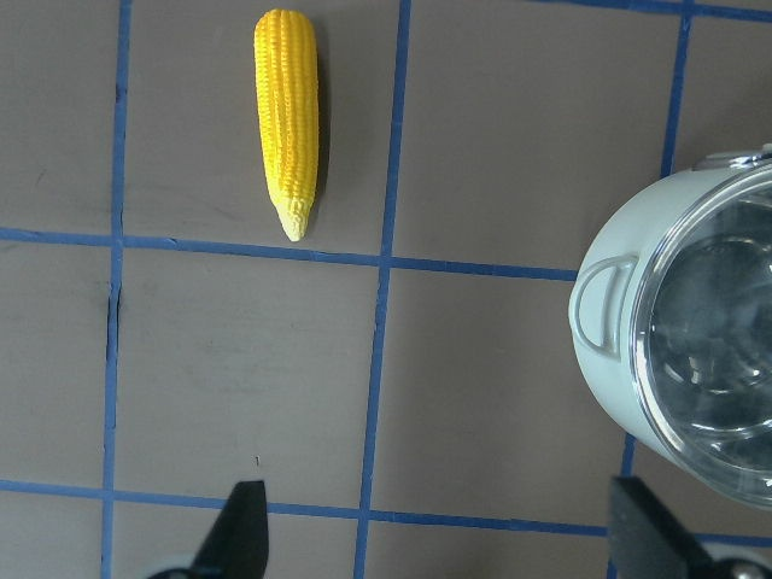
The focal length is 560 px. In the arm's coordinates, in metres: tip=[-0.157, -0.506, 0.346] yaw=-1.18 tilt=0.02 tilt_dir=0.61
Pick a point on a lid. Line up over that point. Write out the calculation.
Lid: at (703, 300)
Going straight down, the gripper lands at: (404, 321)
Offset right in the image ≈ 0.252 m
Offset up in the image ≈ 0.019 m
Image right, in the arm's axes = (cos(yaw), sin(yaw)) = (cos(-1.18), sin(-1.18)) = (0.381, -0.925)
Image up, in the arm's axes = (-sin(yaw), cos(yaw)) = (0.925, 0.381)
Move = offset right × image right + offset up × image up = 0.252 × (0.381, -0.925) + 0.019 × (0.925, 0.381) = (0.114, -0.226) m
Goal = tip + move = (-0.157, -0.506) + (0.114, -0.226) = (-0.043, -0.732) m
Length of the move = √(0.114² + (-0.226)²) = 0.253 m
Lined up to begin with (within 0.02 m)? 0.253 ≥ 0.02, so no
